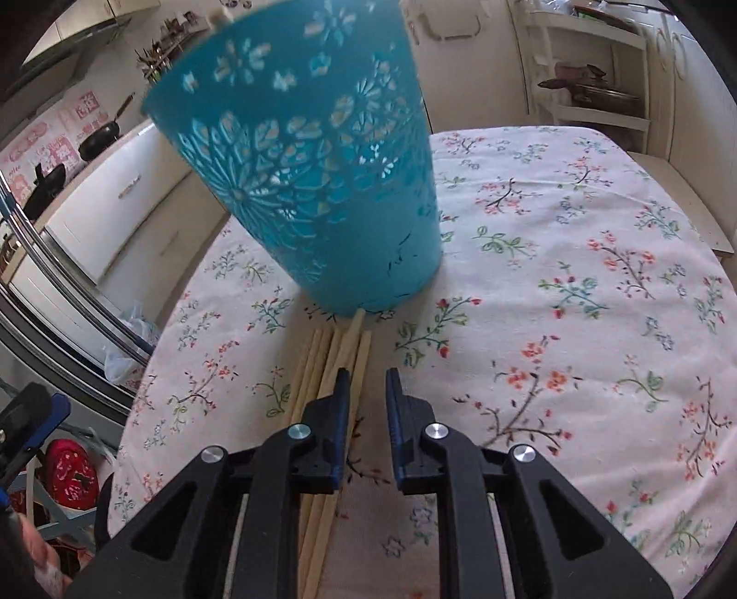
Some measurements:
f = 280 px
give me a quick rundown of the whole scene A dark two-jaw gripper reaches over a table covered in a white floral cloth, with a few thin sticks and a blue container with a flower pattern on it. Behind it is a kitchen with pale cabinets, pans and a white shelf unit.
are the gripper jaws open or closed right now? Open
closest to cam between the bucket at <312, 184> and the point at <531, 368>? The bucket at <312, 184>
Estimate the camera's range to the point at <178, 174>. 99.8 cm
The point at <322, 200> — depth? 10.2 cm
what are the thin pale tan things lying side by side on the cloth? Thin sticks, likely wooden
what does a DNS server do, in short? Translates domain names into IP addresses
